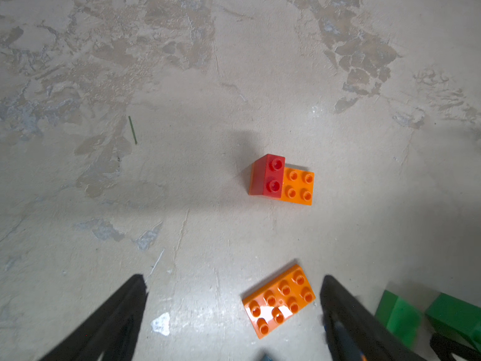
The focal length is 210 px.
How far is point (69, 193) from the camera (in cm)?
18.5
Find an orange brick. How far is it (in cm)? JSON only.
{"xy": [286, 294], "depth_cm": 18.9}
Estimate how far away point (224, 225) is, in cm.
20.1
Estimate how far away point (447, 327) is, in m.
0.20
